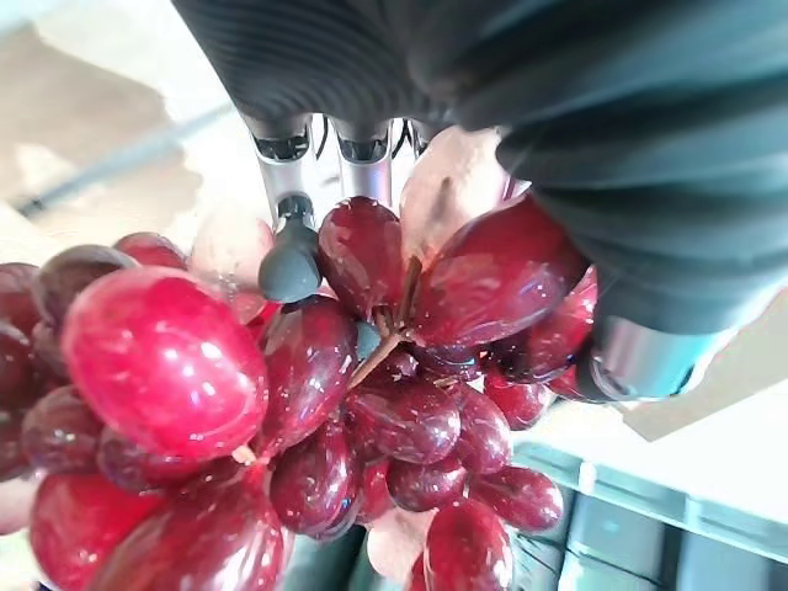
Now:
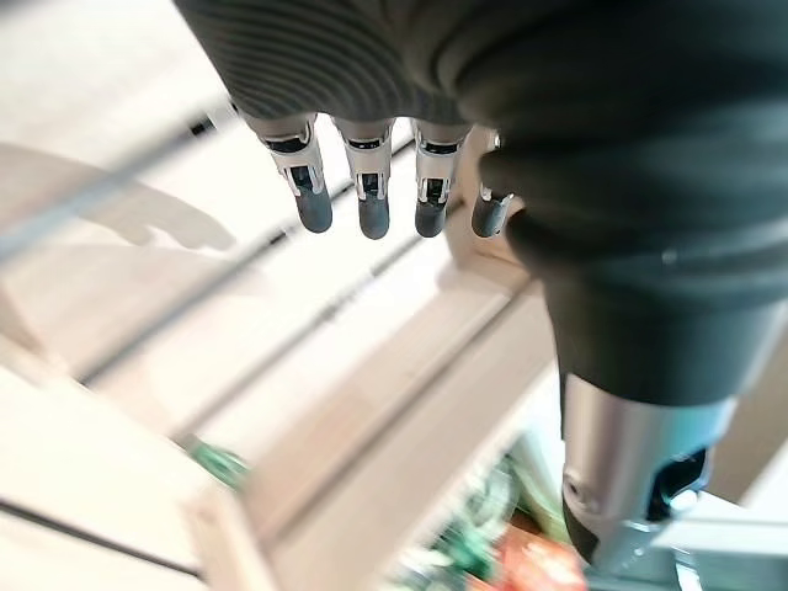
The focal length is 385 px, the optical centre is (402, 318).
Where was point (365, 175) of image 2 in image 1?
moved
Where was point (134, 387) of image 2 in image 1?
[77, 233]
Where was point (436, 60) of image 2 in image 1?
on the gripper
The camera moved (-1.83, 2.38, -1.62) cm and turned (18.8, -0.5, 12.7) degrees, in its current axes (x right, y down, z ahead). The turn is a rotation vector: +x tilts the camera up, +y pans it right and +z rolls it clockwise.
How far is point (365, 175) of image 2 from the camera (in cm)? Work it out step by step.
Same point in image 1: it moved, so can't triangulate
Estimated depth: about 15.8 cm
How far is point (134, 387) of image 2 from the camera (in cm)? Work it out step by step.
Same point in image 1: (77, 233)
Lens distortion: small
With the camera's turn undone = (77, 233) rotated by (-18.8, 0.5, -12.7) degrees = (82, 434)
Disparity in x = 82 - 134 = -52 px
Pixels from centre = 82 - 402 = -320 px
Depth = (focal length * move right - pixels from centre * move ahead) / disparity = (385 * (-1.83) - (-320) * (-1.62)) / (-52) = (-704.55 - 518.4) / (-52) = -1222.95 / (-52) = 23.5 cm
